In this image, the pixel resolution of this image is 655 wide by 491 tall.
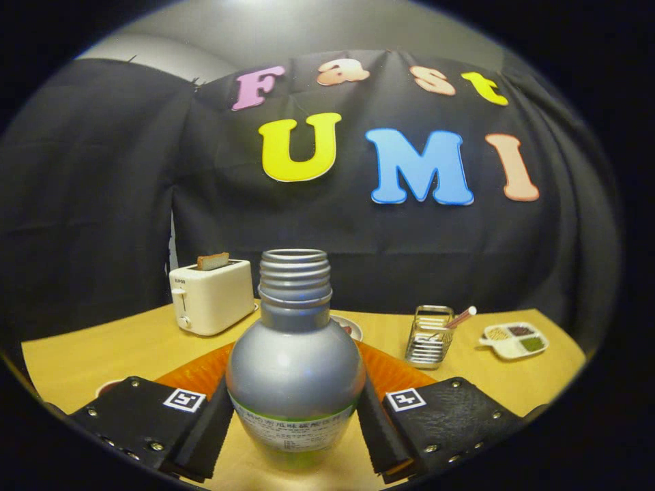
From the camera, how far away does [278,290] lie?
0.268 feet

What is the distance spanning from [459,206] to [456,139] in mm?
262

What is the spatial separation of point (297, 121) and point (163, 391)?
2.845 ft

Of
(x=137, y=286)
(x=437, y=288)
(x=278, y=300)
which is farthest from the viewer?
(x=137, y=286)

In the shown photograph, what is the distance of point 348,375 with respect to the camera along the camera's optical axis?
78mm

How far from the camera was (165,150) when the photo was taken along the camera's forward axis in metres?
0.848

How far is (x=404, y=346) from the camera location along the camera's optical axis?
35.7 centimetres

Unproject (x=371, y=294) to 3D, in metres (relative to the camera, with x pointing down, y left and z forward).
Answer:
(0.166, -0.134, 0.644)

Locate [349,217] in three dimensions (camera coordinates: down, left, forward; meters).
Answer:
(-0.093, -0.067, 0.655)

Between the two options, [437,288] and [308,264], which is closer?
[308,264]

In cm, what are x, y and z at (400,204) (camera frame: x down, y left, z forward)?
(-13.5, -21.3, 61.8)

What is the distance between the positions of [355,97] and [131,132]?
1.090 meters

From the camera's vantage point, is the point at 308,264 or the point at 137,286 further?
the point at 137,286

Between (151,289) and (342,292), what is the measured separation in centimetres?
89.6

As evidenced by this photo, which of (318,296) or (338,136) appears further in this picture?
(338,136)

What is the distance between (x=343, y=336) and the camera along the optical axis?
9.3 centimetres

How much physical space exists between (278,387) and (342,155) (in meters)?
0.702

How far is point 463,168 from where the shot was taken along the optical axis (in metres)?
0.559

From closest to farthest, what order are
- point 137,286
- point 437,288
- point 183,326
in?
point 183,326, point 437,288, point 137,286

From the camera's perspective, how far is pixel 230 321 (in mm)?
449

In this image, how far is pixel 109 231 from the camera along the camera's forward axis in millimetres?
629

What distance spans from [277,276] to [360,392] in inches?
2.96

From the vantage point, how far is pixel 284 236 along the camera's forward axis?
2.335 ft
